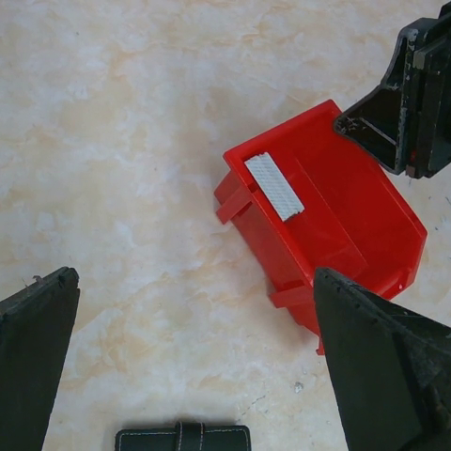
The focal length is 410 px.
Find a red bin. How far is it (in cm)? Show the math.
Location: (355, 234)
Opposite edges: (256, 258), (385, 176)
Size in the image = √((385 − 256)² + (258 − 176)²) = 153 px
Real size ≈ 12.7 cm
Depth = focal length × real size / size in the image = 410 × 12.7 / 153 = 34.0 cm
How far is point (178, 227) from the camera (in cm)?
36.7
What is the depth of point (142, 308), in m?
0.34
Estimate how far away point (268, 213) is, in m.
0.30
